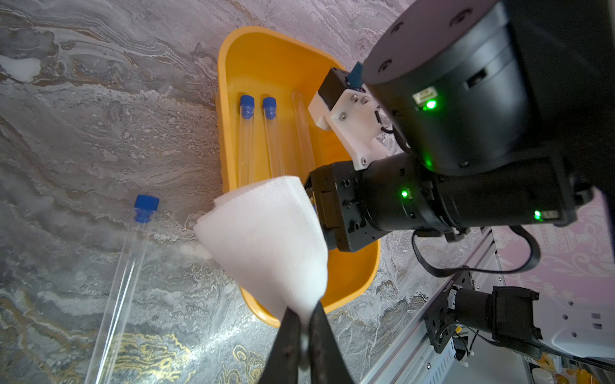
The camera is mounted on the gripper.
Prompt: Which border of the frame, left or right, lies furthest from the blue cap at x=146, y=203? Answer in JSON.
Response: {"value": "right"}

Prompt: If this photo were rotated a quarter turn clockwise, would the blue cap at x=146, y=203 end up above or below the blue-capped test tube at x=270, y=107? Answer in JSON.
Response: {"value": "above"}

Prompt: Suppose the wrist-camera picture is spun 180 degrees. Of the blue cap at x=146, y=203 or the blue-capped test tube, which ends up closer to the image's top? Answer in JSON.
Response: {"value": "the blue cap"}

